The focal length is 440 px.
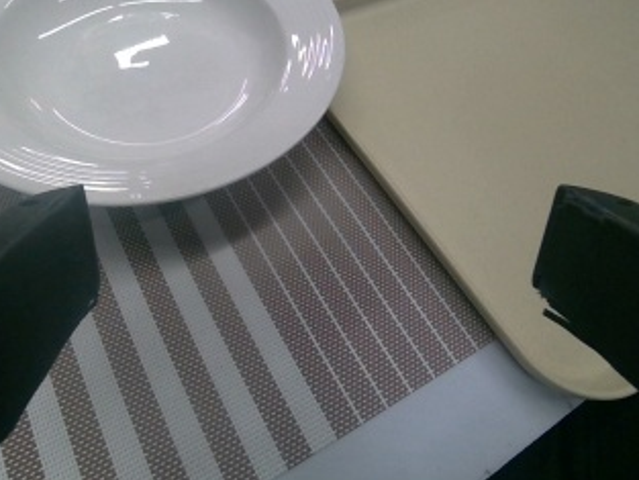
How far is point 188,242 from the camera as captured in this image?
0.669ft

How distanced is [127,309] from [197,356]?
3.7 cm

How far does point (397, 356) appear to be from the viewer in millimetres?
195

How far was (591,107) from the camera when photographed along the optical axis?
11.29 inches

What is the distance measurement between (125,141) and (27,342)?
177mm

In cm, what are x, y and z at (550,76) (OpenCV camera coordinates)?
(14.7, -10.5, 29.4)

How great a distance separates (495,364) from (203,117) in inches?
7.38

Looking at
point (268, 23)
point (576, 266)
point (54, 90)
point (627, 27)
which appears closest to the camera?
point (576, 266)

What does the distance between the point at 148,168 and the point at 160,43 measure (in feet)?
0.372

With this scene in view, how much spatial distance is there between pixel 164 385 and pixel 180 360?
11 mm

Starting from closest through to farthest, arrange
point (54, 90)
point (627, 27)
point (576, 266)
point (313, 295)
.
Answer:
1. point (576, 266)
2. point (313, 295)
3. point (54, 90)
4. point (627, 27)

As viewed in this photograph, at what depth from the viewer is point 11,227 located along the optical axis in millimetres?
65

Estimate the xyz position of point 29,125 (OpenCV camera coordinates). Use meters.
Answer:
(-0.141, -0.056, 0.205)

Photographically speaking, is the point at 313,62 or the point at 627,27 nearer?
the point at 313,62

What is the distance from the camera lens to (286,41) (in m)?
0.242

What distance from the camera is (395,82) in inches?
10.71

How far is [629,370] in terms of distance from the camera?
7.4cm

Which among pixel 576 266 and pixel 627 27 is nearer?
pixel 576 266

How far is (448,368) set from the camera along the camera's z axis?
0.643 feet

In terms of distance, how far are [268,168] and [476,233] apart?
0.366 feet

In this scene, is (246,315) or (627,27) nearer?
(246,315)

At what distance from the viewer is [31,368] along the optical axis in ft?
0.214

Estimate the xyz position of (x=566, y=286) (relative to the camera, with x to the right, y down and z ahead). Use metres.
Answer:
(0.045, 0.009, 0.084)
